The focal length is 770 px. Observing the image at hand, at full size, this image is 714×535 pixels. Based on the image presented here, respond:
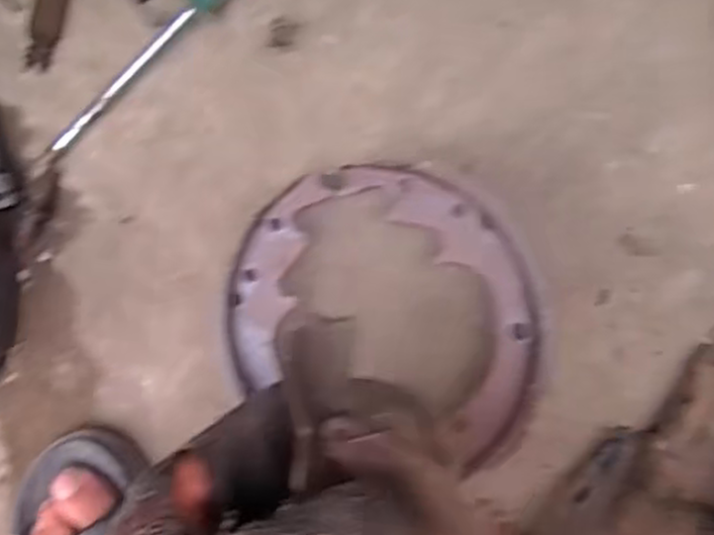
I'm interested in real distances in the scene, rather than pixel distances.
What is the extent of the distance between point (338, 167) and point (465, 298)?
0.12 m

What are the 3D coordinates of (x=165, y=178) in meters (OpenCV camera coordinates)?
(-0.135, -0.063, 0.524)

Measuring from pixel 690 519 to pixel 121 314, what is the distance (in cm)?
38.5

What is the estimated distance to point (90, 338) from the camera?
0.53 m

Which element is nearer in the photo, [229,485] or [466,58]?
[229,485]

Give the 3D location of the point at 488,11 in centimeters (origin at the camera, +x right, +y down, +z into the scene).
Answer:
(8.6, -17.1, 50.7)

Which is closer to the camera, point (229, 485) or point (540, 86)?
point (229, 485)

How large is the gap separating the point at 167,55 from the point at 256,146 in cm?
9.1

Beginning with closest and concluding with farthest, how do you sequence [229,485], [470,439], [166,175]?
[229,485] < [470,439] < [166,175]

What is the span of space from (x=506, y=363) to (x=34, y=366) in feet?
1.07

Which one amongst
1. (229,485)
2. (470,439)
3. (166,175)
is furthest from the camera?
(166,175)

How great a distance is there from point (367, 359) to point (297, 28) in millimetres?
226

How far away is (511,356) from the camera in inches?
18.86

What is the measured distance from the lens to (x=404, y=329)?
0.51 meters

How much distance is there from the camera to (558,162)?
0.50 metres

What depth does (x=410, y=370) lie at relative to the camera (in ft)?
1.67

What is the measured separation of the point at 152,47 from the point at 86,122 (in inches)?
2.84

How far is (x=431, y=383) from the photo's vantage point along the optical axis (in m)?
0.51

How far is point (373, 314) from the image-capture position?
50.5 centimetres

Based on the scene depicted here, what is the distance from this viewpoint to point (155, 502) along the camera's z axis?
250 mm

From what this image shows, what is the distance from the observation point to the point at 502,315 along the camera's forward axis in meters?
0.49

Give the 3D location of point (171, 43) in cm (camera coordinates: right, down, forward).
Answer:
(-12.8, -15.5, 51.0)

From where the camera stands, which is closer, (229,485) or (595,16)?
(229,485)
